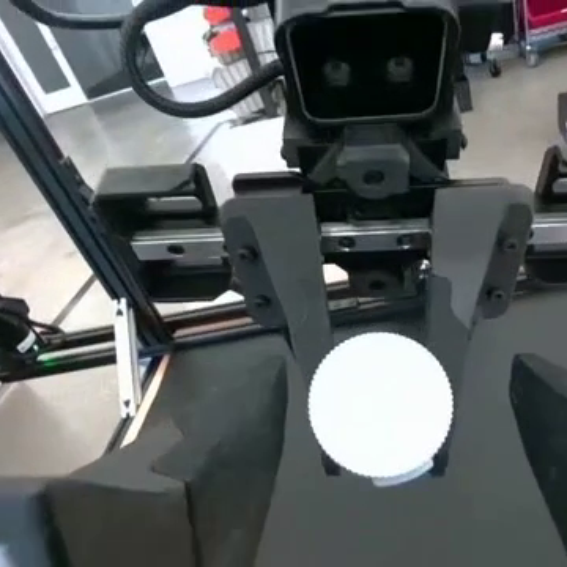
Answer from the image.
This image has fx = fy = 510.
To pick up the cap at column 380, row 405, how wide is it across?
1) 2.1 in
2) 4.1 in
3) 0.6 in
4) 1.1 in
4

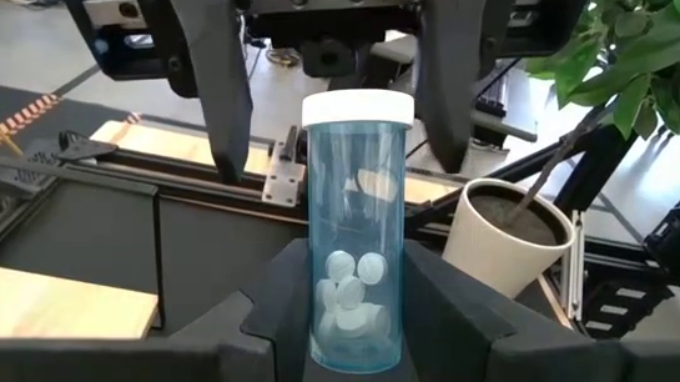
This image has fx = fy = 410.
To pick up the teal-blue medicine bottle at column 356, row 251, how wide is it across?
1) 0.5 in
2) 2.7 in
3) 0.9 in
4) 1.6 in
3

